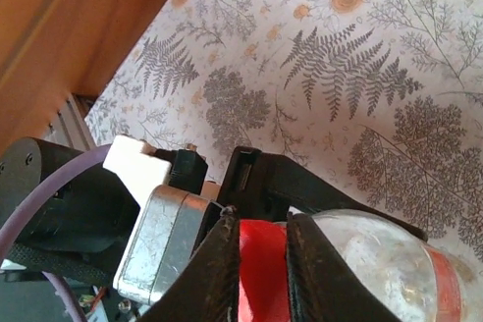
The distance separating the red cap @ (x=264, y=284) from the fingertips is 14 mm.
